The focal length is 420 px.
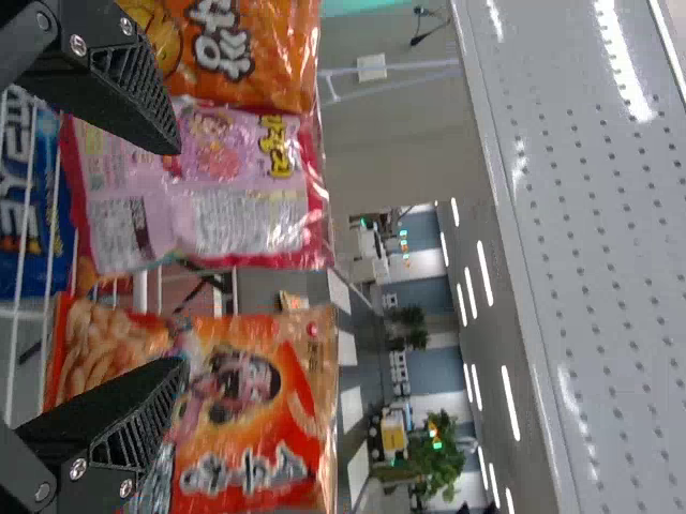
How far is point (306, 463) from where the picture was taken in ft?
1.069

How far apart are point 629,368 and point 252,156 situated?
348 millimetres

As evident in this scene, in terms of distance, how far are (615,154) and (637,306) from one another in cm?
13.3

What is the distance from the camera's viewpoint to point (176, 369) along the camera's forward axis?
155mm

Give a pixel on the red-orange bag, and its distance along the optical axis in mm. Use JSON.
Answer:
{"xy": [241, 407], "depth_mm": 316}

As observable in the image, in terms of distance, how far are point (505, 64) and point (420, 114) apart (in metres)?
1.360

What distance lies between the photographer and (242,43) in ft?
1.193

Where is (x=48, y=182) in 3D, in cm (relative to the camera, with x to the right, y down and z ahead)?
(-26.2, -6.3, 36.7)

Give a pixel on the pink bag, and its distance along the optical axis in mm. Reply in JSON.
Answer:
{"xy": [204, 187], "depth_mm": 345}

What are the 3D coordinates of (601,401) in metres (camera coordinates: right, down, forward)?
(0.195, 0.113, 0.321)

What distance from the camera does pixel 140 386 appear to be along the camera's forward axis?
13.9 centimetres

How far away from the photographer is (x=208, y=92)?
366 millimetres

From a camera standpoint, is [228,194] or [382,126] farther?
[382,126]

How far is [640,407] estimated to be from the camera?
315mm

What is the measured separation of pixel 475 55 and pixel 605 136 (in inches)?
5.57

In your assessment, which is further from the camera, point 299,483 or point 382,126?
point 382,126

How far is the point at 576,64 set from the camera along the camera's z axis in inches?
15.29

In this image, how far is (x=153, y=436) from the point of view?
0.437 feet
